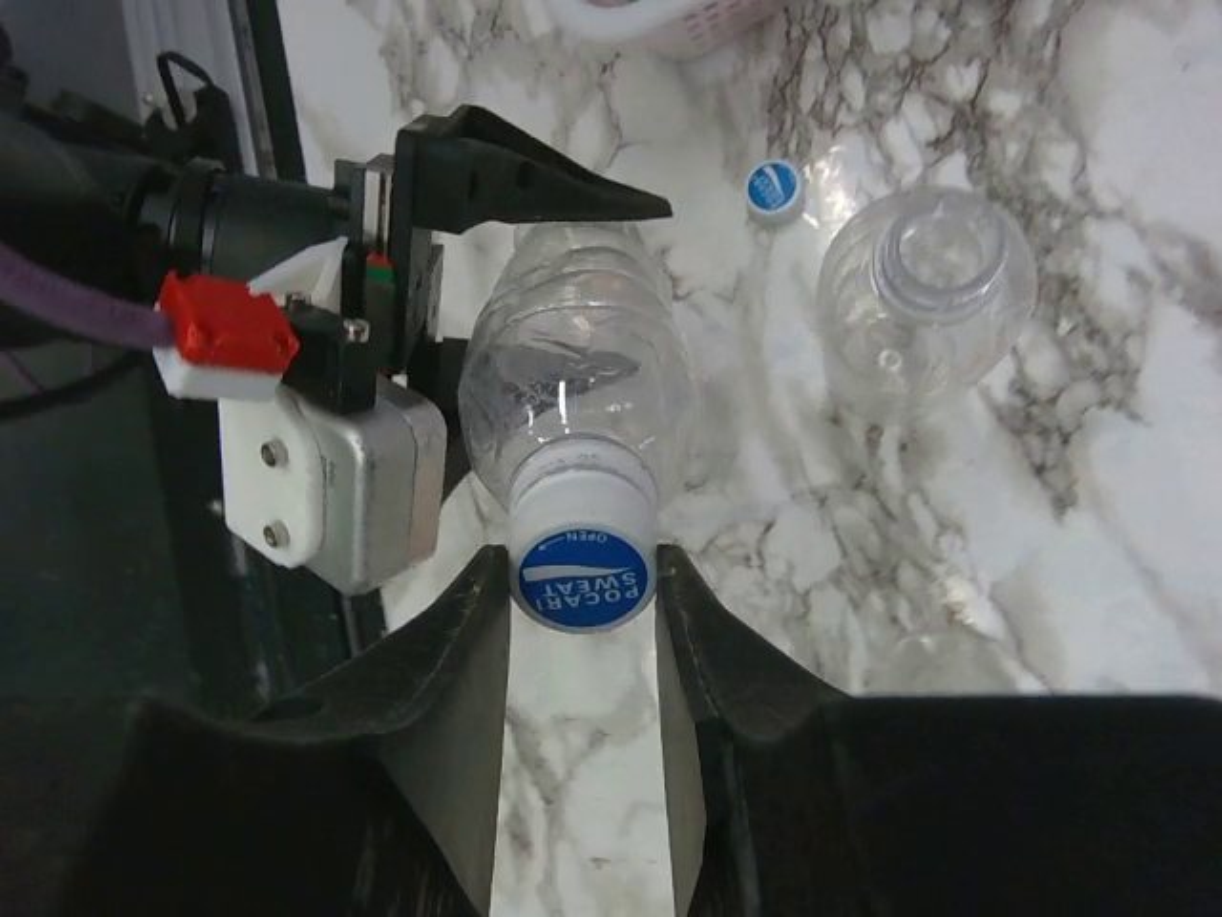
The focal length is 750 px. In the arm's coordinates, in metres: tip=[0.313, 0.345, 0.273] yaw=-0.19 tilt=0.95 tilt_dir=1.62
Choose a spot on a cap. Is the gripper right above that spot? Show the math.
Cap: at (583, 505)
Spot straight below the gripper: (585, 561)
Offset right in the picture: about 0.006 m
Offset up in the picture: about 0.011 m
Picture right, in the arm's axes = (cos(yaw), sin(yaw)) = (cos(-0.19), sin(-0.19)) = (0.982, -0.189)
Picture up, in the arm's axes = (-sin(yaw), cos(yaw)) = (0.189, 0.982)
Move = offset right * picture right + offset up * picture up = 0.006 * (0.982, -0.189) + 0.011 * (0.189, 0.982) = (0.008, 0.010) m
Target = tip + move = (0.313, 0.345) + (0.008, 0.010) = (0.321, 0.355) m
Distance to move = sqrt(0.008^2 + 0.010^2) = 0.013 m
Lined up (within 0.02 m)? 0.013 < 0.02, so yes
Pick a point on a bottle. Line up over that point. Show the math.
Bottle: at (575, 386)
Spot straight below the gripper: (585, 561)
Offset right in the picture: about -0.005 m
Offset up in the picture: about 0.036 m
Picture right, in the arm's axes = (cos(yaw), sin(yaw)) = (cos(-0.19), sin(-0.19)) = (0.982, -0.189)
Picture up, in the arm's axes = (-sin(yaw), cos(yaw)) = (0.189, 0.982)
Move = offset right * picture right + offset up * picture up = -0.005 * (0.982, -0.189) + 0.036 * (0.189, 0.982) = (0.002, 0.036) m
Target = tip + move = (0.313, 0.345) + (0.002, 0.036) = (0.315, 0.381) m
Distance to move = sqrt(0.002^2 + 0.036^2) = 0.036 m
Lined up already (within 0.02 m)? 0.036 >= 0.02, so no
